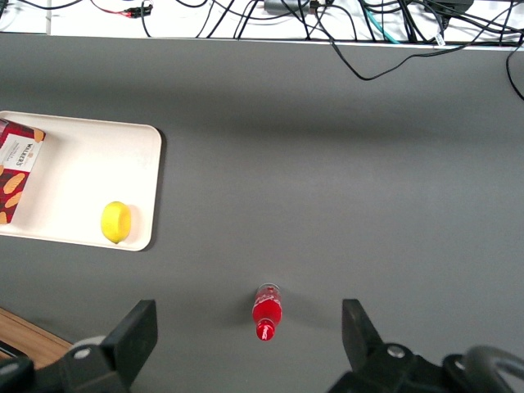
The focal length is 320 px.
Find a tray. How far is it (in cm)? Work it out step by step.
Location: (93, 163)
Edges: (69, 242), (81, 119)
Span in pixels = √((81 − 69)² + (242 − 119)²) = 124 px
True span ≈ 27.1 cm
Distance = focal length × true span / span in pixels = 320 × 27.1 / 124 = 69.9 cm
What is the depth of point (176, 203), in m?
0.670
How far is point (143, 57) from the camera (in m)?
0.681
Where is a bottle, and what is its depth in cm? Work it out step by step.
Location: (268, 307)
Edges: (252, 311), (281, 311)
Span in pixels = 281 − 252 = 29 px
True span ≈ 4.8 cm
Distance = focal length × true span / span in pixels = 320 × 4.8 / 29 = 53.0 cm
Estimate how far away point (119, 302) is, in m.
0.670
